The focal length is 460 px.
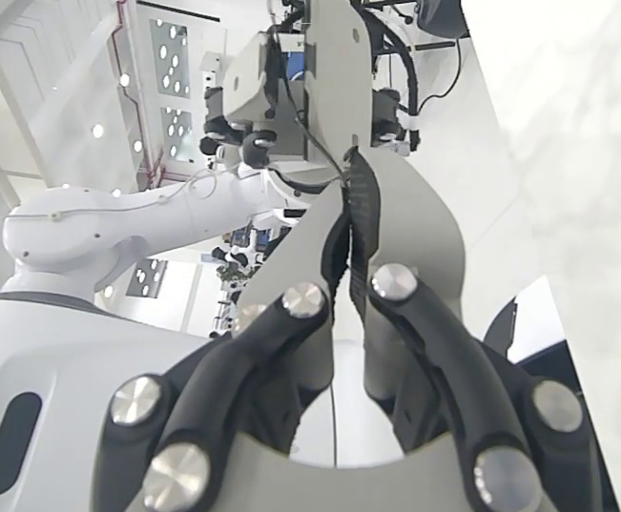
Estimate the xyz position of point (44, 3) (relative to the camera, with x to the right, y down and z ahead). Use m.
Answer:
(-2.486, -2.424, 4.016)

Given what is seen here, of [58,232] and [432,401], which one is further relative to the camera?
[58,232]

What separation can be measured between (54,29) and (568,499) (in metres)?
5.371

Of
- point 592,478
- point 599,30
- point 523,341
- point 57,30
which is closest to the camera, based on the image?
point 592,478

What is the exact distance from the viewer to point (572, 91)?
26.6 cm

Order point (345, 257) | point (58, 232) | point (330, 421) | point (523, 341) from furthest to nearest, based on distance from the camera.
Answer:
1. point (523, 341)
2. point (58, 232)
3. point (330, 421)
4. point (345, 257)

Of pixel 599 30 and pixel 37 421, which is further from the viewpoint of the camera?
pixel 37 421

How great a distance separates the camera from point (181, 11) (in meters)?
5.145

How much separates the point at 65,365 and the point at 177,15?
5.844m

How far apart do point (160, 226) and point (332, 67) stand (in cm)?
49.4

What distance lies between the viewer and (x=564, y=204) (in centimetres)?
27.0

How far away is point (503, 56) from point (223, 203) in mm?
388

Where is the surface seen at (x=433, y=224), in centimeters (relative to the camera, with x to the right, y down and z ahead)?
(3.0, -0.8, 9.7)

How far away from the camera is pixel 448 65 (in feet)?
7.138

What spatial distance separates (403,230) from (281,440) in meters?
0.049

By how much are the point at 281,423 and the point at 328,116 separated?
0.094 m

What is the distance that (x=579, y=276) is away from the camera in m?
0.253

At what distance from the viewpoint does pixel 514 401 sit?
0.072m

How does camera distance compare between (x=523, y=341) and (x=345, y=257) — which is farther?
(x=523, y=341)

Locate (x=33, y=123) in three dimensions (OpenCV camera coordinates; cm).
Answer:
(-269.7, -136.4, 442.6)

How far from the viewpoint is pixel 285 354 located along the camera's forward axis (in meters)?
0.083

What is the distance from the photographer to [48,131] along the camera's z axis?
4679 millimetres

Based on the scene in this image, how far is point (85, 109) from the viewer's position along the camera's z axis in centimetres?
512.1
